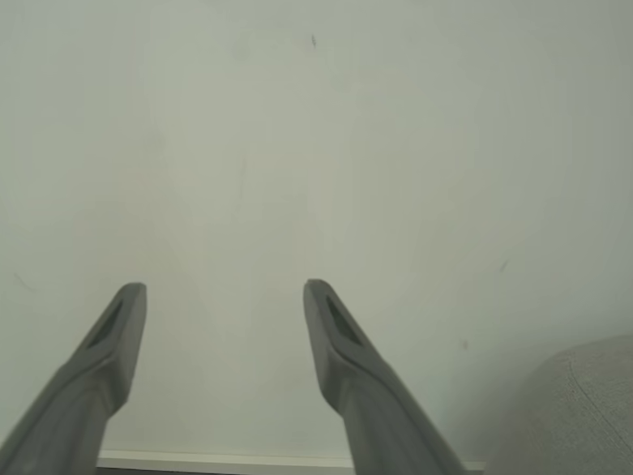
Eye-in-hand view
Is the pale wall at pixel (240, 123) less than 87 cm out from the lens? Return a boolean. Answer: true
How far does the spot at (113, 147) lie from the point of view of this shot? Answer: 41.1 cm
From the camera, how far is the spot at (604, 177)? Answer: 42.0 cm
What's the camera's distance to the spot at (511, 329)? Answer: 46.4 cm
